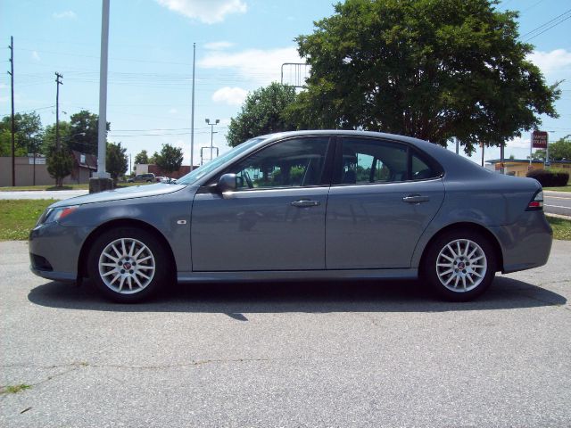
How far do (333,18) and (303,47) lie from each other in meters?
1.35

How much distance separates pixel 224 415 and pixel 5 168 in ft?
229

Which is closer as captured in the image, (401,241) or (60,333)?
(60,333)

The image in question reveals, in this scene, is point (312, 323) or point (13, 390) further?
point (312, 323)

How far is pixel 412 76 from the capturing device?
15.4 meters

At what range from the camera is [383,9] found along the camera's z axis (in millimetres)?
15797

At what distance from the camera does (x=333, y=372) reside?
11.0 ft

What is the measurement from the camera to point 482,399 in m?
2.98

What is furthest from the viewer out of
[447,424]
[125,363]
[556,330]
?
[556,330]

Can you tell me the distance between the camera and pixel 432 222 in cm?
504

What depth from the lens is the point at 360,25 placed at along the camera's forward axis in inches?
624

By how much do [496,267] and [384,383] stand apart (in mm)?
2594

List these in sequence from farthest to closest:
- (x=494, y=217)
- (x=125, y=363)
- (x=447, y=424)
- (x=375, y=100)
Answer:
(x=375, y=100)
(x=494, y=217)
(x=125, y=363)
(x=447, y=424)

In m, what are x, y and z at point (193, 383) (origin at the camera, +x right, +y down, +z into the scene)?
(-0.56, 1.04, 3.14)

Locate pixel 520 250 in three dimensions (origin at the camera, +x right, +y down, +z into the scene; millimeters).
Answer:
(2365, 363, 5188)

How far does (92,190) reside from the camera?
11.8 meters

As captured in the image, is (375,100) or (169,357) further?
(375,100)

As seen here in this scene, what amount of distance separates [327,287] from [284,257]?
117 cm

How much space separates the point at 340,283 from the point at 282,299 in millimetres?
1081

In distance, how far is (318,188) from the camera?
16.5 feet

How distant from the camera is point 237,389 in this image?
10.1 ft

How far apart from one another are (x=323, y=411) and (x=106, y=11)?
1190 centimetres

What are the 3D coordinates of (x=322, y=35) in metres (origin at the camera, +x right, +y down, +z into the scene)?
(1.22, -5.92, 17.06)
